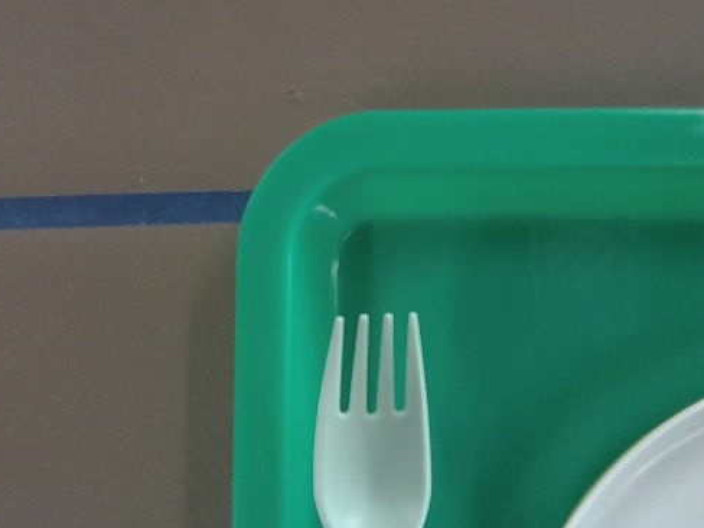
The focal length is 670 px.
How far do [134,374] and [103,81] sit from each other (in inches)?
3.56

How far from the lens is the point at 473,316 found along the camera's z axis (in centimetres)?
19.8

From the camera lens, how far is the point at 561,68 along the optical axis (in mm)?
201

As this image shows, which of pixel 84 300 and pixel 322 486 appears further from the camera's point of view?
pixel 84 300

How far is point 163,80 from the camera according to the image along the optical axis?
20.3 centimetres

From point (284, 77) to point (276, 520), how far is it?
0.126m

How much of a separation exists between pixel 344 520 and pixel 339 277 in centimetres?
7.4

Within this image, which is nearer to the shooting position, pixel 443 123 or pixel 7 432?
pixel 443 123

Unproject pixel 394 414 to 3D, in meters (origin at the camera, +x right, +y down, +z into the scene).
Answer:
(0.010, 0.034, 0.154)

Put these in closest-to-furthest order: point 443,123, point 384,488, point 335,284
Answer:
1. point 384,488
2. point 443,123
3. point 335,284

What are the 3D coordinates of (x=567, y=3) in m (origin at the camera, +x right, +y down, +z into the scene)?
(0.064, -0.078, 0.202)

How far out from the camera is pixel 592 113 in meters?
0.167

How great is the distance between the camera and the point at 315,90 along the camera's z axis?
0.202 meters

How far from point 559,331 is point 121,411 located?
0.132 meters

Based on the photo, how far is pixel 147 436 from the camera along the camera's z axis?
0.200 metres

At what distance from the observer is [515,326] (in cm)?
19.7

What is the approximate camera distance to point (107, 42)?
204 millimetres

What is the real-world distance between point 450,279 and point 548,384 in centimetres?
4.1

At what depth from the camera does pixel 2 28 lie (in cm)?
20.5

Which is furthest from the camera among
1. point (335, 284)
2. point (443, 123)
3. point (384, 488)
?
point (335, 284)

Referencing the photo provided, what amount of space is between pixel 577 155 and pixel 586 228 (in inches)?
1.48

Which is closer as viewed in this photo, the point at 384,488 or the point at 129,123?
the point at 384,488

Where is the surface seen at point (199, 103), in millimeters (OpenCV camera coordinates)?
(-47, -49, 203)
